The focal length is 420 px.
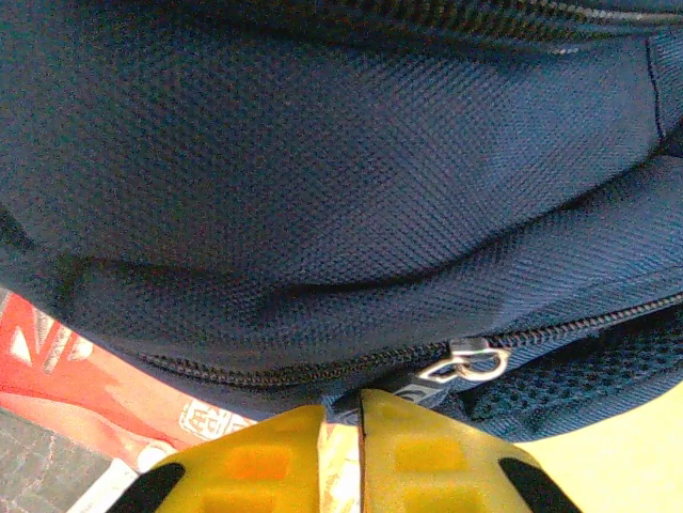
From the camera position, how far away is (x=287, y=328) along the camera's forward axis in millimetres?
75

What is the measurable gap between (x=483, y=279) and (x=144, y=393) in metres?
0.149

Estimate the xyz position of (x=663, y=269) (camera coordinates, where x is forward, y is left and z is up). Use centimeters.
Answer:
(8.9, -7.0, -0.3)

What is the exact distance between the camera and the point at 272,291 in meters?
0.074

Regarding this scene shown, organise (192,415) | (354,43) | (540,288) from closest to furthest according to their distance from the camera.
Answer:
(354,43), (540,288), (192,415)

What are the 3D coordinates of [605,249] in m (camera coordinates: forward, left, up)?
(0.084, -0.054, 0.002)

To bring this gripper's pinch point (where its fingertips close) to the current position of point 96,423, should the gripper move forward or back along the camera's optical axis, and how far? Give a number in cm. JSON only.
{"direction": "forward", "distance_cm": 7.6}

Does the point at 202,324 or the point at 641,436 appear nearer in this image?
the point at 202,324

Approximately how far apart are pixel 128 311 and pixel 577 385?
0.114 metres

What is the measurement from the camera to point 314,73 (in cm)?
6.1

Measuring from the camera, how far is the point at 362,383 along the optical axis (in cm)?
9.7

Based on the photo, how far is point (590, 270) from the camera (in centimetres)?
8.4

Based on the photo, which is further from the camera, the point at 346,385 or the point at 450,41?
the point at 346,385

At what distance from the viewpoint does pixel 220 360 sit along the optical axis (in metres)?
0.082

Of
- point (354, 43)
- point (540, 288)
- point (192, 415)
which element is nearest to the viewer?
point (354, 43)

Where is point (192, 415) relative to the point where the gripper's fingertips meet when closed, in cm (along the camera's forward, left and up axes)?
(7.7, 6.0, -3.0)

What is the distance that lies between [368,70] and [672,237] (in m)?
0.074

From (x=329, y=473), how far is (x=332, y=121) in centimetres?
15.6

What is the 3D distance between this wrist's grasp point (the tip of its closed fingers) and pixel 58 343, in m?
0.138

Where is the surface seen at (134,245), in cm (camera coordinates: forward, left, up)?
(6.7, 3.2, 0.2)

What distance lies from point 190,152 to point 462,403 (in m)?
0.095

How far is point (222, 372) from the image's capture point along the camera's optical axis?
8.8 cm

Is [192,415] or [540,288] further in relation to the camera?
[192,415]

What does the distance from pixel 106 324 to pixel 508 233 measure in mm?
78

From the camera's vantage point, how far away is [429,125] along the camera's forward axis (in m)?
0.068

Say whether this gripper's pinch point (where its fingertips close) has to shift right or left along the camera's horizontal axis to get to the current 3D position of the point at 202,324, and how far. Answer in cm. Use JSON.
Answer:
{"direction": "left", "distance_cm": 2.5}

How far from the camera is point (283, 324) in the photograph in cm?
7.5
